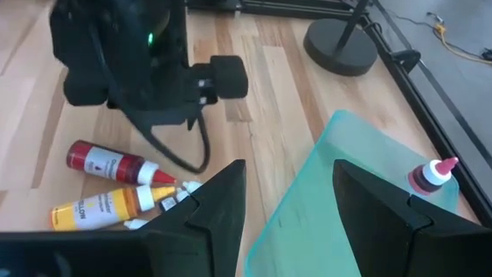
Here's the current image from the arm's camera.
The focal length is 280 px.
> If the two objects switched spots, which would shift right in the camera's view, the small red-capped bottle at (430, 176) or the white cap at (150, 167)?
Options: the small red-capped bottle | the white cap
the white cap
> Nudging the white cap at (150, 167) so it sits further from the image's vertical centre line means moving it which way, left or right?
Options: left | right
left
